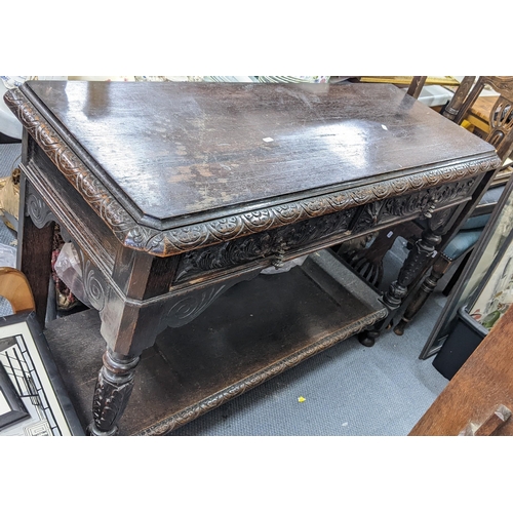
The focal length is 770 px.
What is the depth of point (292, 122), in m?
2.057
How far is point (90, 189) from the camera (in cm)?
163.0
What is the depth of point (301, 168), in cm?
186.3
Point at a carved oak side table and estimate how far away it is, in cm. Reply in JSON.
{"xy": [226, 196], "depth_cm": 169.4}
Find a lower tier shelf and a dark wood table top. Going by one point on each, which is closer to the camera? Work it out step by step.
Lower tier shelf: at (221, 343), depth ≈ 245.0 cm
Dark wood table top: at (236, 151), depth ≈ 184.8 cm
Comparison: 184.8 < 245.0
Answer: dark wood table top
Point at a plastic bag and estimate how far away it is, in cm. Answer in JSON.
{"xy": [71, 272], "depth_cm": 212.3}
